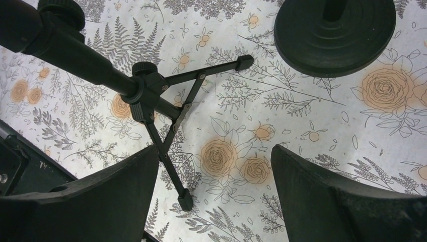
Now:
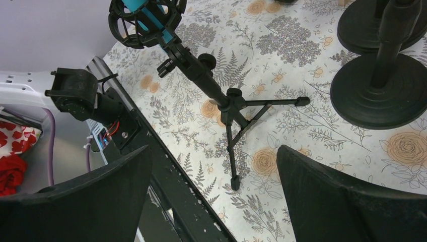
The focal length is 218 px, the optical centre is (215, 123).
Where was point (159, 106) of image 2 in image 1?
[49, 120]
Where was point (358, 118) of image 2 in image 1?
[321, 65]
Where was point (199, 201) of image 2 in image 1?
[143, 240]
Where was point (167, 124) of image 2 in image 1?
[68, 143]
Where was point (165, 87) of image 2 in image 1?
[52, 91]
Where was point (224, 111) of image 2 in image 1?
[135, 102]
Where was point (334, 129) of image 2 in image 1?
[293, 89]
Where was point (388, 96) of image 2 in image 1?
[349, 28]
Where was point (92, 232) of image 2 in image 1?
on the gripper
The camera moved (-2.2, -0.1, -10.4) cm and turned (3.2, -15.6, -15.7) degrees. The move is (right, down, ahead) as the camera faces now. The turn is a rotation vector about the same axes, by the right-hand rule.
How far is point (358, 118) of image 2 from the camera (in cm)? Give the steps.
In image 1: (321, 65)
Lens distortion: small
Corrected for the turn = (321, 65) rotated by (-3.2, 15.6, 15.7) degrees = (419, 113)
Disparity in x = 419 − 358 = 61 px
Pixels from centre = 419 − 215 = 204 px
Depth = (focal length × move right − pixels from centre × move ahead) / disparity = (218 × (-2.2) − 204 × (-10.4)) / 61 = (-479.6 − (-2121.6)) / 61 = 1642 / 61 = 26.9 cm
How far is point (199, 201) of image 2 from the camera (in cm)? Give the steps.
In image 1: (143, 240)
Lens distortion: small
Corrected for the turn = (143, 240) rotated by (-3.2, 15.6, 15.7) degrees = (174, 232)
Disparity in y = 232 − 201 = 31 px
Pixels from centre = 232 − 123 = 109 px
Depth = (focal length × move down − pixels from centre × move ahead) / disparity = (218 × (-0.1) − 109 × (-10.4)) / 31 = (-21.8 − (-1133.6)) / 31 = 1111.8 / 31 = 35.9 cm
